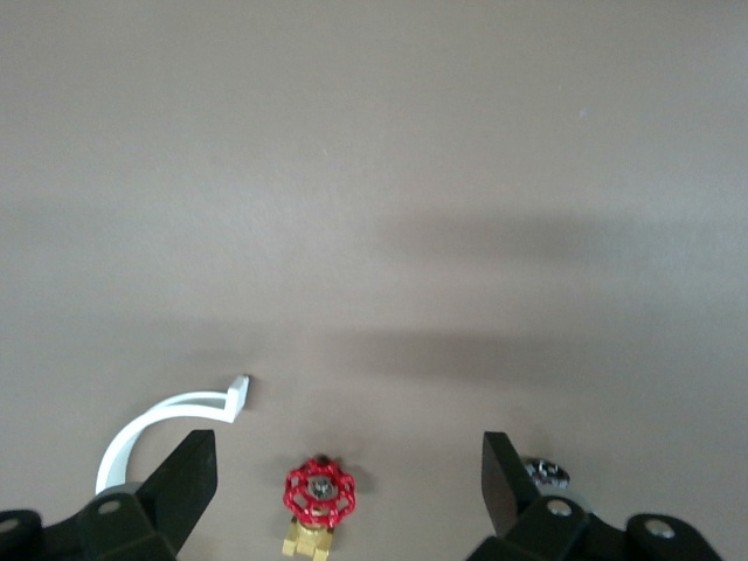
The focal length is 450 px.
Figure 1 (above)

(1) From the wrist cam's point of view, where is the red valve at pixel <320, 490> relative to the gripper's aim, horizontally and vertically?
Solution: left by 0.030 m; down by 0.091 m
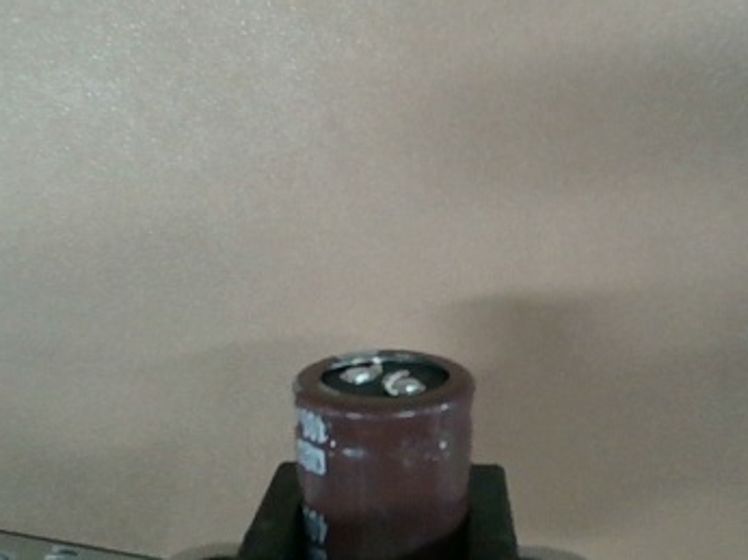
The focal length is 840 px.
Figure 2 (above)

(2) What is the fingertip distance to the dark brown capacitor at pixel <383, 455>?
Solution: 0.048 m
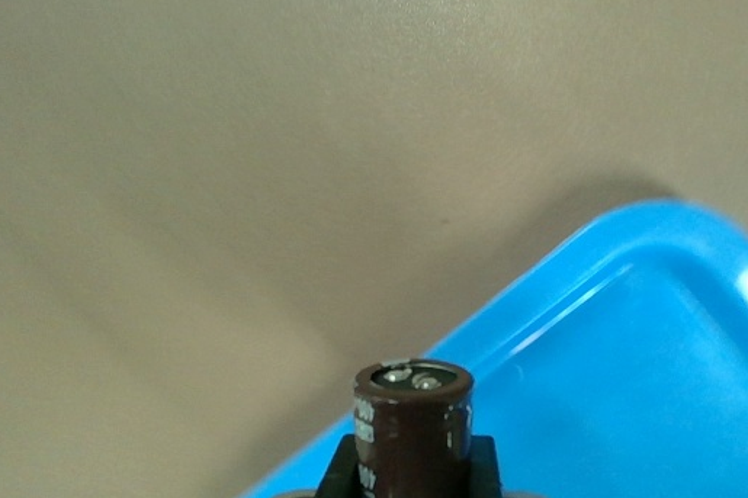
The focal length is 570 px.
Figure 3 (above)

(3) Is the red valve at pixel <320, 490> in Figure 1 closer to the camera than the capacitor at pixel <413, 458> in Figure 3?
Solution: no
